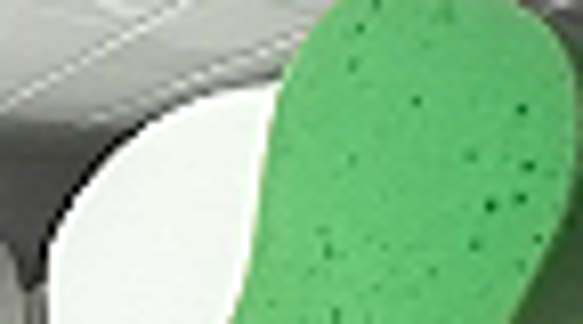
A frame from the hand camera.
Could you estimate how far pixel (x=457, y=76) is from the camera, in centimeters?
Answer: 18.3cm.
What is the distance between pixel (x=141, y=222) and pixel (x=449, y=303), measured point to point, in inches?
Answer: 11.4in.
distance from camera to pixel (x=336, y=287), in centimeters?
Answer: 21.0cm.
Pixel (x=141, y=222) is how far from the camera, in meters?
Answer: 0.435m.
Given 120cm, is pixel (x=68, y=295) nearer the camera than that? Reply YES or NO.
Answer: YES.
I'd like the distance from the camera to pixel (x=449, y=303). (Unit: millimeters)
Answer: 177mm.
